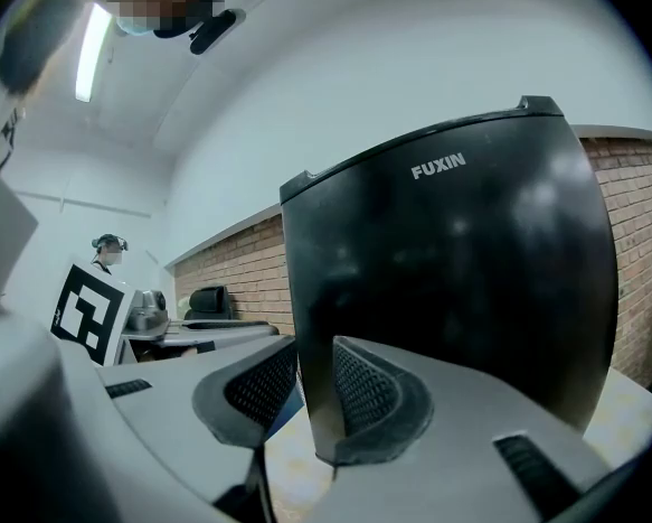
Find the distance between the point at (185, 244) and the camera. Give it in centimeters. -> 128.0
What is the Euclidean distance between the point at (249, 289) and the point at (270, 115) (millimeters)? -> 1084
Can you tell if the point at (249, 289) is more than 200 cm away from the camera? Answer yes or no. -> no
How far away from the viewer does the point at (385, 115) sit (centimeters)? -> 50.1
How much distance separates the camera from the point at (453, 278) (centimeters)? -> 13.9
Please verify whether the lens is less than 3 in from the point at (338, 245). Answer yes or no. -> no
